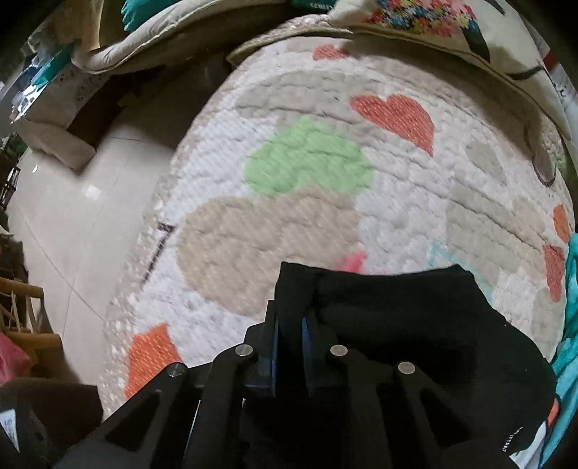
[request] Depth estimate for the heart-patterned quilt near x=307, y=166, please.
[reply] 16.4 centimeters
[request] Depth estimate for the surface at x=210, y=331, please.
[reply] 14.0 centimeters
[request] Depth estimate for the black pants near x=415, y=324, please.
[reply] 12.0 centimeters
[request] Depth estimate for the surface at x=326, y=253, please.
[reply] 14.8 centimeters
